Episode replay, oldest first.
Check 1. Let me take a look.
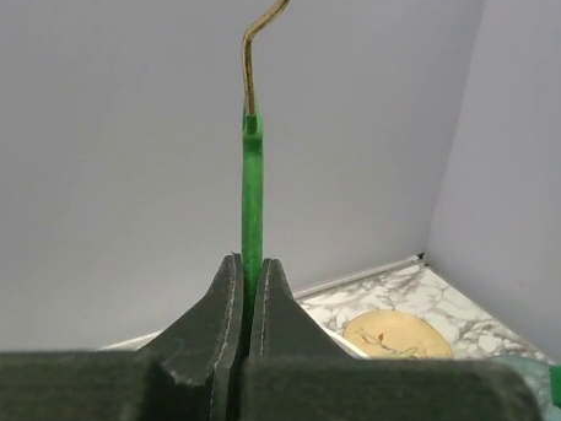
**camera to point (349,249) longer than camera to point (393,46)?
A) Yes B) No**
A) Yes

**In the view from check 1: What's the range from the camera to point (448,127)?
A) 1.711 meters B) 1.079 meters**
B) 1.079 meters

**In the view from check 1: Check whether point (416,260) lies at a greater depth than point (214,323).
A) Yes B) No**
A) Yes

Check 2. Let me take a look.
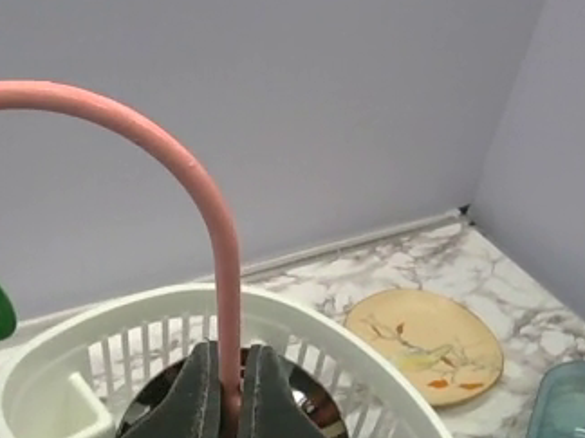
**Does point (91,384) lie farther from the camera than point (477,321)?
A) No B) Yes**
A) No

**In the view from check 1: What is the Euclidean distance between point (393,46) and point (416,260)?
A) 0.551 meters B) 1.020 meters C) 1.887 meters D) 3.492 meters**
A) 0.551 meters

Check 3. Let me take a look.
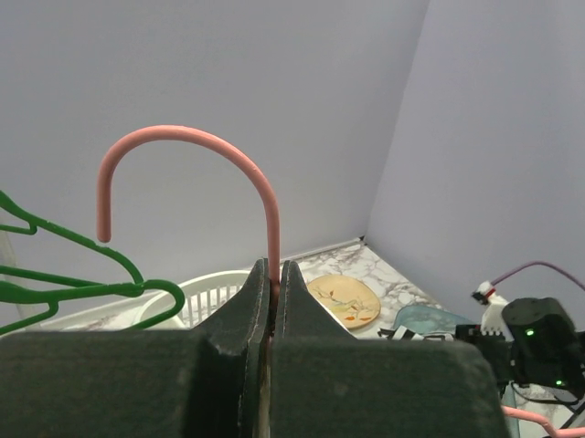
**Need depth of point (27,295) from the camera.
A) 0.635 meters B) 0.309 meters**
B) 0.309 meters

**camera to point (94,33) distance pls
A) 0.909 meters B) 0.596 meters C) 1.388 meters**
B) 0.596 meters

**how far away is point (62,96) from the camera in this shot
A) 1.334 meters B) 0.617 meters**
B) 0.617 meters

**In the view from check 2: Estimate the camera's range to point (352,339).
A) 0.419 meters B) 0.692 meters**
B) 0.692 meters

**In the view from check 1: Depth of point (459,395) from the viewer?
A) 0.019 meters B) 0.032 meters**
B) 0.032 meters

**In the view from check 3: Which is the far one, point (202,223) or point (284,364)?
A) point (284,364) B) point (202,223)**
B) point (202,223)

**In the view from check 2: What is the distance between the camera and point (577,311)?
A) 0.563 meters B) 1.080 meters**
B) 1.080 meters

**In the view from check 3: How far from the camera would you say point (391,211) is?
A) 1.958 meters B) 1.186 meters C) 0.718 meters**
B) 1.186 meters

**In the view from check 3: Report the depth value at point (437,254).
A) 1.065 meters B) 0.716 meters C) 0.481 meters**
A) 1.065 meters

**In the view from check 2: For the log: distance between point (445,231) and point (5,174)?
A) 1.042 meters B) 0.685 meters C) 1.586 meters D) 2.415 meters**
B) 0.685 meters

